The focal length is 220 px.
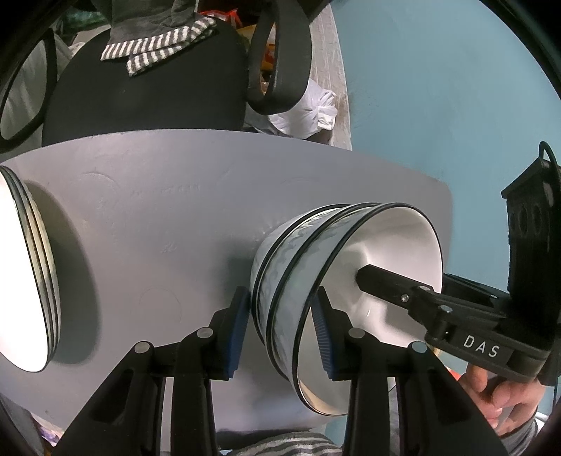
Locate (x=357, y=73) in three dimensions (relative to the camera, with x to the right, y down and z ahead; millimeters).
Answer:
(212, -443, 434)

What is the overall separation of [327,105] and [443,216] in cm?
41.9

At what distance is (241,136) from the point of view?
0.483 ft

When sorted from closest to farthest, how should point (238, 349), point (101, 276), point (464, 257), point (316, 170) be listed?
point (238, 349)
point (101, 276)
point (316, 170)
point (464, 257)

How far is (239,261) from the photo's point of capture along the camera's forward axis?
15.9 centimetres

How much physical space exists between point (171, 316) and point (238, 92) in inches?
15.23

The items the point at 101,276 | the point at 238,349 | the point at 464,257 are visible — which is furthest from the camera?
the point at 464,257

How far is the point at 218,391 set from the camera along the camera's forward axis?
0.545 feet

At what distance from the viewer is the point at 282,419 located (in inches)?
7.97

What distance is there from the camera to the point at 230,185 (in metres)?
0.150

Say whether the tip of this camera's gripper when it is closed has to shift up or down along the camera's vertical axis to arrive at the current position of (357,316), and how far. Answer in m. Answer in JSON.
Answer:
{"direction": "down", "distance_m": 0.026}

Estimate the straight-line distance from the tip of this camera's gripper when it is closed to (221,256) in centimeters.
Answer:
5.2

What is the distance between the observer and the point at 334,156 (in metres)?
0.178

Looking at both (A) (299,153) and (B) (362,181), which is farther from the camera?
(B) (362,181)

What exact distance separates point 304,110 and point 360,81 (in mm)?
182

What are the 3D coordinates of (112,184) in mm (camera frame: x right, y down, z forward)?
(-119, -37, 117)

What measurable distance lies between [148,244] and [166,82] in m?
0.353

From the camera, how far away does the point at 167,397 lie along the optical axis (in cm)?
14.7

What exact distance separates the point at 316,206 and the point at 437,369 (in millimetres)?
149

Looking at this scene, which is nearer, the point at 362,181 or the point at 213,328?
the point at 213,328

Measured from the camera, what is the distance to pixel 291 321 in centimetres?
7.9

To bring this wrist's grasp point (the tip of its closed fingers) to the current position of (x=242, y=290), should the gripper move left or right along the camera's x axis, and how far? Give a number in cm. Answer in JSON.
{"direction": "left", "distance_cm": 2.0}

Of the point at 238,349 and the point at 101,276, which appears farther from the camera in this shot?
the point at 101,276

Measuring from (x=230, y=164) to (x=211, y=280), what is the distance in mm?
86

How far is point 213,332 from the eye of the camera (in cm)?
7.6

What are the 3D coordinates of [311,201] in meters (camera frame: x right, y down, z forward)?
(0.027, -0.029, 0.175)

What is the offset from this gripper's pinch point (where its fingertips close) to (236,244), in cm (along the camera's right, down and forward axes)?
(-3.2, -2.9, 2.6)
